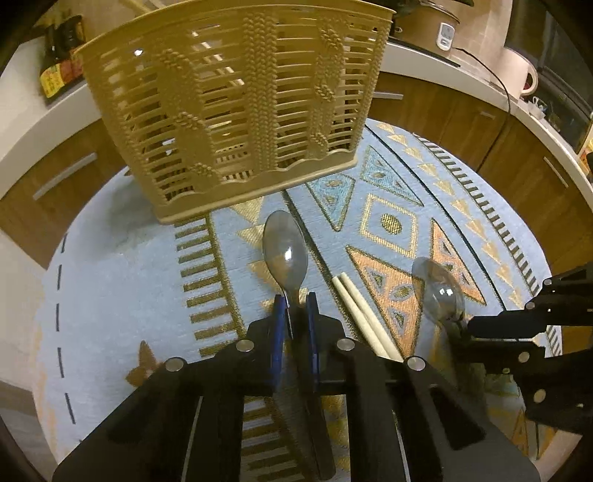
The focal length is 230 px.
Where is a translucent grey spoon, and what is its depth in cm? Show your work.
Pixel: (285, 250)
Endpoints: (266, 264), (307, 252)
Size in pixels = sqrt((307 - 266)^2 + (264 - 252)^2) = 43 px
Actual size ≈ 2.7 cm
Distance = focal length * actual size / size in pixels = 230 * 2.7 / 43 = 14.4 cm
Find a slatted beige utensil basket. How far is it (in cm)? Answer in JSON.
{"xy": [225, 102], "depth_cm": 10.3}
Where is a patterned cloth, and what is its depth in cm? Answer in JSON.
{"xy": [136, 291], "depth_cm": 13.0}
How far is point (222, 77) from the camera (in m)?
0.089
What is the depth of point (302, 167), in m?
0.174
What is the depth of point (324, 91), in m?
0.119
